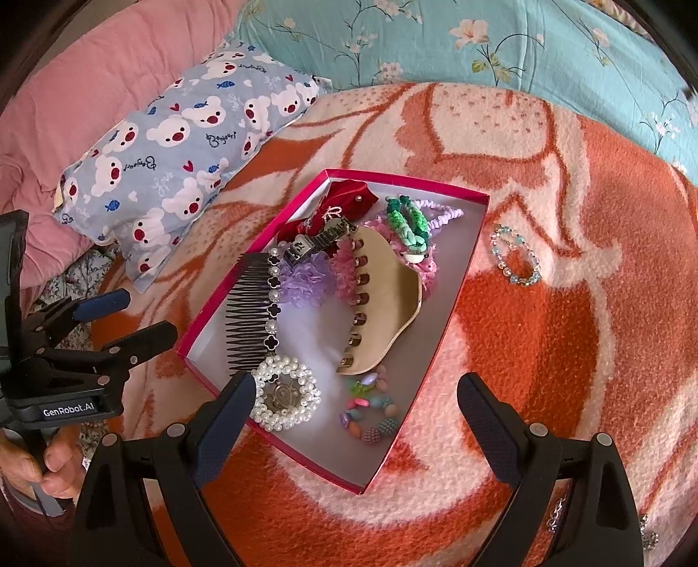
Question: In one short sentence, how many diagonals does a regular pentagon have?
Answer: A regular pentagon has five diagonals.

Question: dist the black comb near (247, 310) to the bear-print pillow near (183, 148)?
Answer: 0.319 m.

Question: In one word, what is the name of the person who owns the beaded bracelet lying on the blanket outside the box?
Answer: Unknown

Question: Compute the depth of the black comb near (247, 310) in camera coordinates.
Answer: 0.215 m.

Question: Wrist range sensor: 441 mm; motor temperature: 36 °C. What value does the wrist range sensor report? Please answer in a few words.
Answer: It reports 441 mm.

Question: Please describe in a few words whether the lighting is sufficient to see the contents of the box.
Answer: Yes, the contents are well lit.

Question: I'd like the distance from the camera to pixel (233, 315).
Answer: 0.215 m.

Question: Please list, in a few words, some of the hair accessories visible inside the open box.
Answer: A comb, a claw clip and scrunchies.

